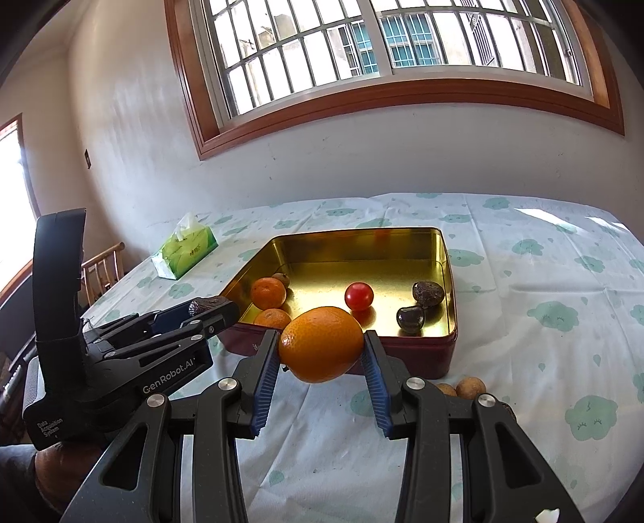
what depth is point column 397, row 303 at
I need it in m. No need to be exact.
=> I'd say 0.26 m.
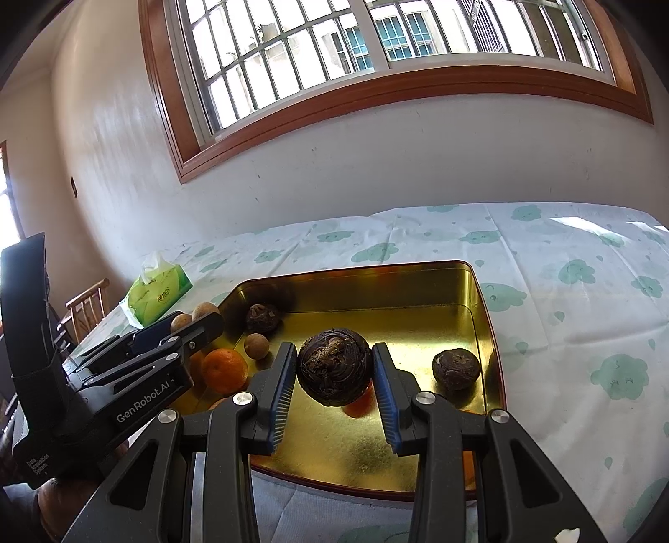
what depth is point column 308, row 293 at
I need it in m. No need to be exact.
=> I'd say 0.26 m.
